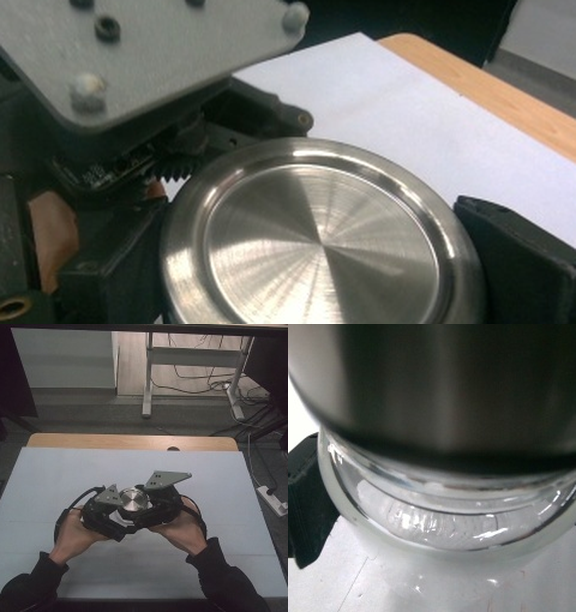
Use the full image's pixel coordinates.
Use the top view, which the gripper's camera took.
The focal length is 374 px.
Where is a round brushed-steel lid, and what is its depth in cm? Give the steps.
Position in the image: (317, 268)
Edge pixels: (162, 270), (481, 270)
Span in the image = 481 - 162 = 319 px
Physical span ≈ 6.8 cm
Distance = focal length * physical span / span in the image = 374 * 6.8 / 319 = 8.0 cm
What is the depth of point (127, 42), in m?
0.070
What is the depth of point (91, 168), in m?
0.104
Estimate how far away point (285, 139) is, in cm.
9.7
